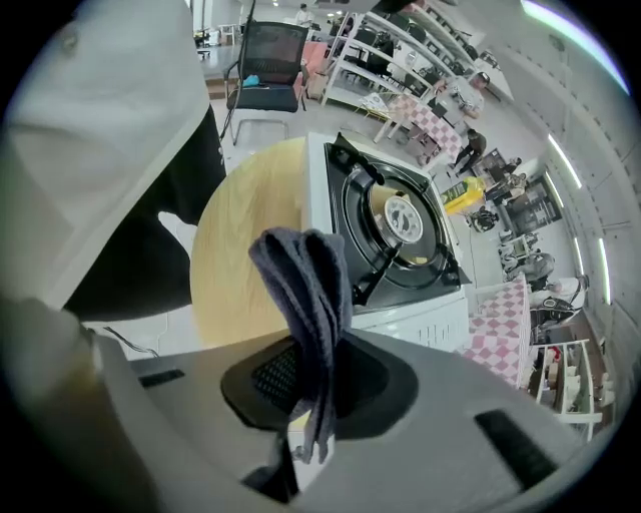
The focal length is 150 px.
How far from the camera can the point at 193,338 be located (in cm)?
68.8

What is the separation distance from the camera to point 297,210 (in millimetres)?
226

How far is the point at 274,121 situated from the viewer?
127.7cm

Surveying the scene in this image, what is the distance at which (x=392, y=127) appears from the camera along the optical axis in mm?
2028

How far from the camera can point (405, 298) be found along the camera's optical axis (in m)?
0.151

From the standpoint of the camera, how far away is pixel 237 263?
18.2 cm

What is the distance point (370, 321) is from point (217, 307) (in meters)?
0.177

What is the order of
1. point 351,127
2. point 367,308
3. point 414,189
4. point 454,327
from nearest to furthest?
1. point 367,308
2. point 454,327
3. point 414,189
4. point 351,127

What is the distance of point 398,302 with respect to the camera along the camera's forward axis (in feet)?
0.482

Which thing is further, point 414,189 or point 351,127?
point 351,127

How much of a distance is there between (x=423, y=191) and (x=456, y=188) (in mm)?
149

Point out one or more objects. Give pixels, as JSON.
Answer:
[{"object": "shelves", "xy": [400, 44]}, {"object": "cloth", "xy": [304, 291]}]

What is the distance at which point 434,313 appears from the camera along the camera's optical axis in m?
0.156

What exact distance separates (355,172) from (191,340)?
1.168 m

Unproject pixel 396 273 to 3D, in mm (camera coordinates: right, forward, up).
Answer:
(83, 157, -24)

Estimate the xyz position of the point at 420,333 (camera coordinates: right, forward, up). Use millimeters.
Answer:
(113, 142, -93)

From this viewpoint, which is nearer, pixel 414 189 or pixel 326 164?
pixel 326 164

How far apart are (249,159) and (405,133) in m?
3.199
